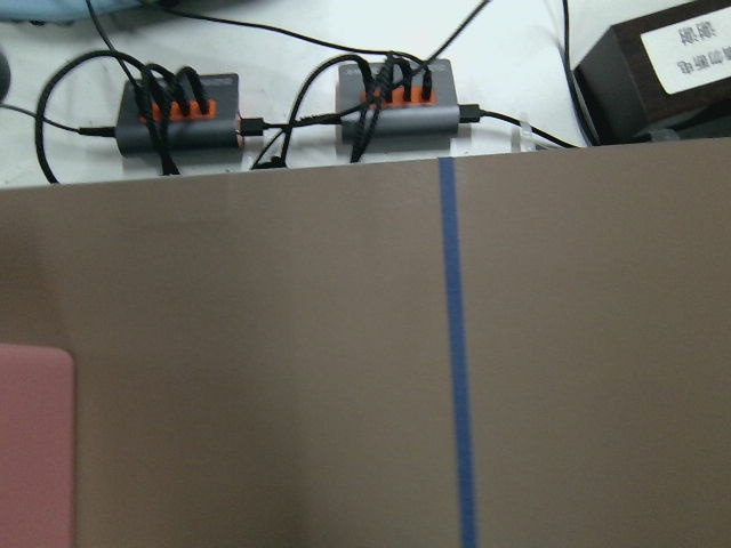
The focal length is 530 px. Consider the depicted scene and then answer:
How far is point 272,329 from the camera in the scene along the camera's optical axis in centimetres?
32.4

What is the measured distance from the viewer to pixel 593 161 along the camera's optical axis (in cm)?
34.2

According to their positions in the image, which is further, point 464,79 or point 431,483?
point 464,79

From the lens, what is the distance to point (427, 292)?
0.329 metres

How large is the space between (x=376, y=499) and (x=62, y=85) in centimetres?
41.6

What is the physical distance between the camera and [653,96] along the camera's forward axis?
15.25 inches

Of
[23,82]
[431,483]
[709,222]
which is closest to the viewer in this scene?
[431,483]

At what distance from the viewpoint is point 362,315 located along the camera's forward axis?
12.86 inches

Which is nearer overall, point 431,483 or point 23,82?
point 431,483

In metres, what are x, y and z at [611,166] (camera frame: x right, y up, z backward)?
(0.158, 0.069, -0.342)

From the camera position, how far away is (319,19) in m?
0.459

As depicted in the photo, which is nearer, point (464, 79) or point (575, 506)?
point (575, 506)

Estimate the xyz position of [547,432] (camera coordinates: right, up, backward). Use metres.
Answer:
(0.110, -0.097, -0.322)

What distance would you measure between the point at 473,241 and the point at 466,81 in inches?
7.44

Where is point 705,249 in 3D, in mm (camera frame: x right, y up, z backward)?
(217, 15, -338)

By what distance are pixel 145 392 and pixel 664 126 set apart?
410 mm

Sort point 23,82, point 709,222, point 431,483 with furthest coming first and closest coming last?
point 23,82, point 709,222, point 431,483

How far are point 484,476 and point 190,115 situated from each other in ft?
1.105

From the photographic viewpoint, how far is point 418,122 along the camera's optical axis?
1.368 feet

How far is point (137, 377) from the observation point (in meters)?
0.318

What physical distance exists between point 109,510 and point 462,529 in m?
0.208

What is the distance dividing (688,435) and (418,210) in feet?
0.710

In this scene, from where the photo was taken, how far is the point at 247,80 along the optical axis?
1.475 feet
